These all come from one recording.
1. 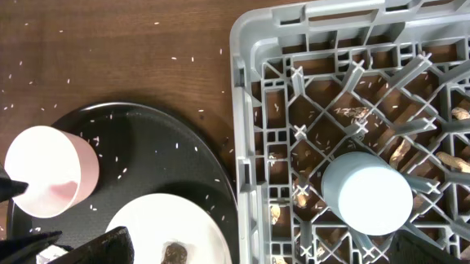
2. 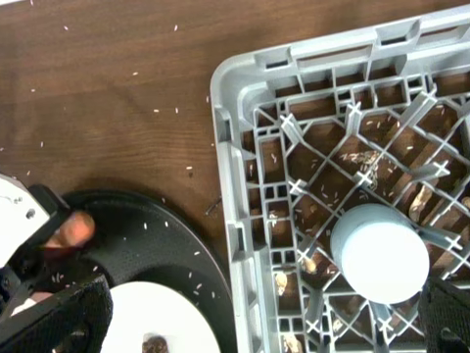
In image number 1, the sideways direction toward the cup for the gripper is left.
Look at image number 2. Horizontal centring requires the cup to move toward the left.
